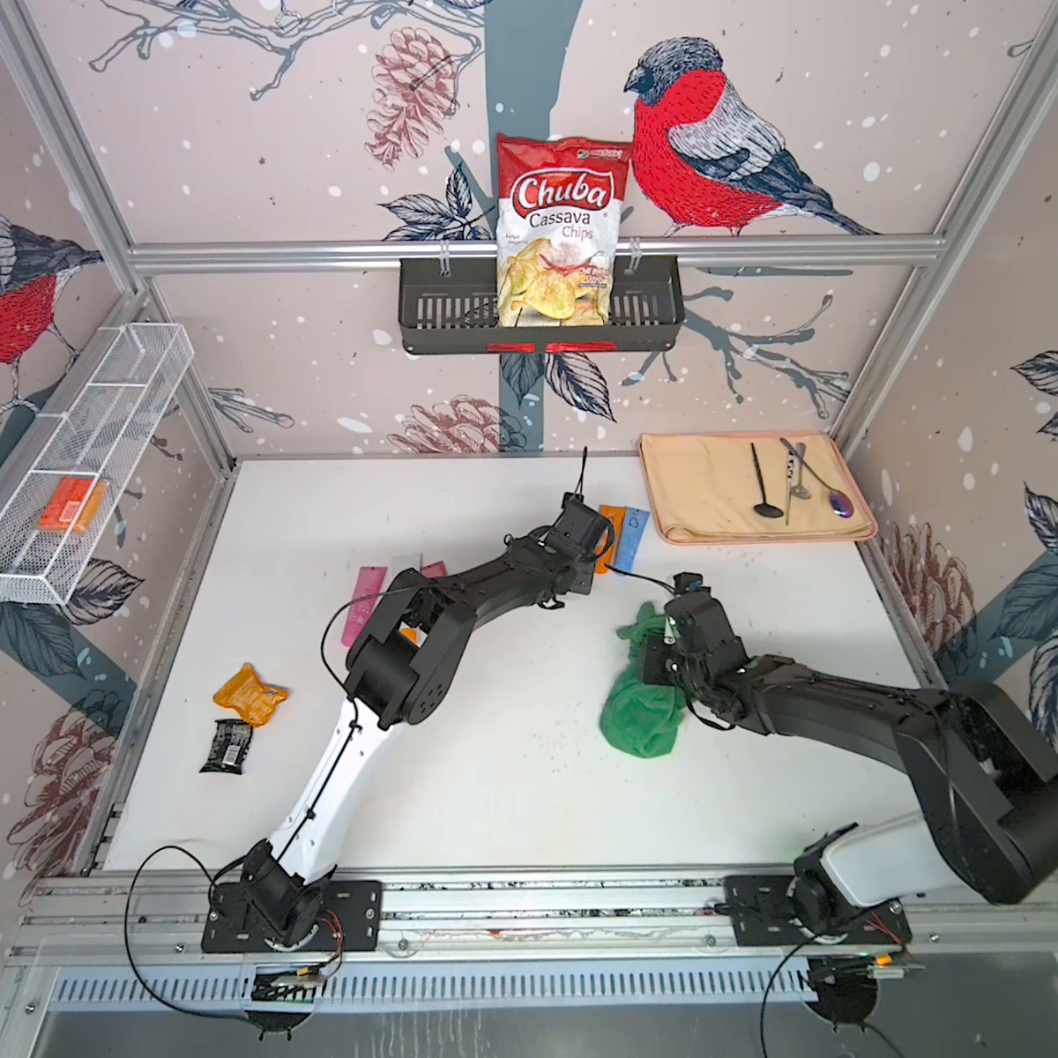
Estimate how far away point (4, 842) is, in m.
0.735
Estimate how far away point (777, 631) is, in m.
0.994
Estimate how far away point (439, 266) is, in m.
0.928
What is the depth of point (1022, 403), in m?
0.818
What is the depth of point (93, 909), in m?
0.760
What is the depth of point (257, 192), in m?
0.903
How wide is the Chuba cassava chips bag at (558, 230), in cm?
16.9
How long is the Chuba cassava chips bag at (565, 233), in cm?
24.9
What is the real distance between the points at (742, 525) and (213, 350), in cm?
95.7
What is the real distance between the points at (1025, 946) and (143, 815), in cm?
106.9
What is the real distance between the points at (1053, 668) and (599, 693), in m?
0.564
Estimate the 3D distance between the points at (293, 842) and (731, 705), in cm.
46.9
